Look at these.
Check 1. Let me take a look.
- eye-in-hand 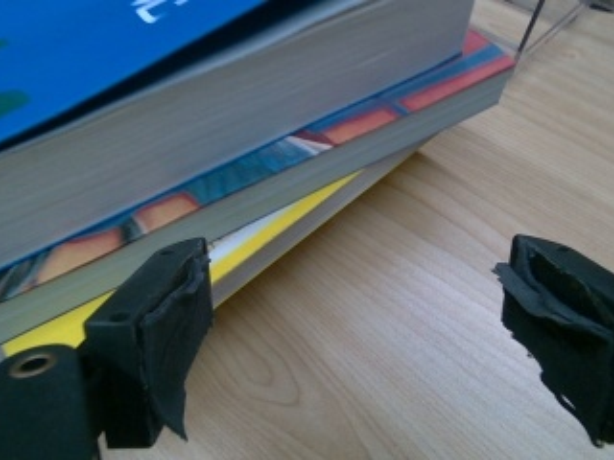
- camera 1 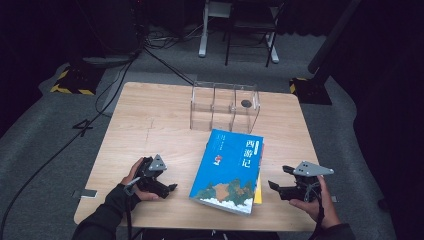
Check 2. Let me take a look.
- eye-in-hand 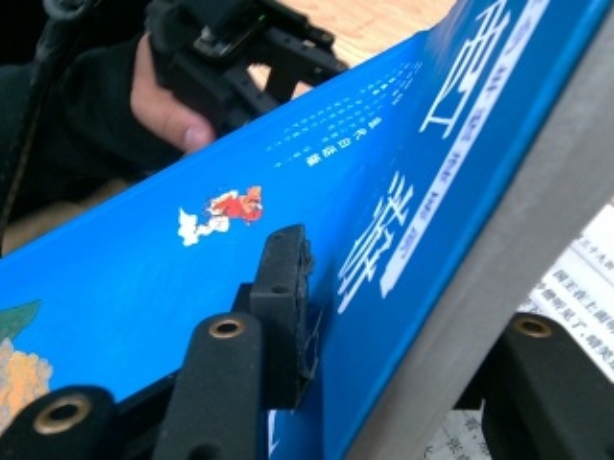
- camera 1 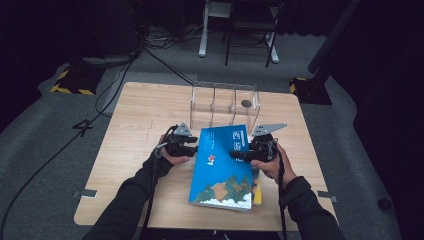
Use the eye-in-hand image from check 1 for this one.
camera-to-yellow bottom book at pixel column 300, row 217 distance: 5.9in.
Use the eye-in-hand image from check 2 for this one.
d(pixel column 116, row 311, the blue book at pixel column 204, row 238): 1.5in.
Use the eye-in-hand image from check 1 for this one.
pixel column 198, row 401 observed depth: 6.6in.
